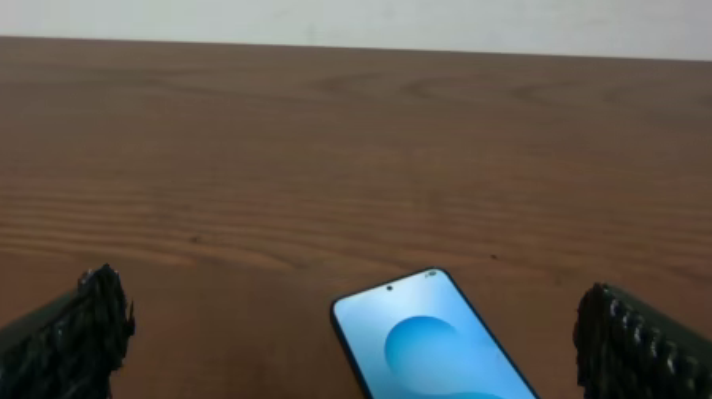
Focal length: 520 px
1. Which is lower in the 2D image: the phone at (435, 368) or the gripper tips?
The phone at (435, 368) is lower in the 2D image.
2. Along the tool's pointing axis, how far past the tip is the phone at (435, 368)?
About 0.107 meters.
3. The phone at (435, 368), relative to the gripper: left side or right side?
Right for the phone at (435, 368).
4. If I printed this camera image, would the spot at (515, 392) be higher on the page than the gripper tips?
No.
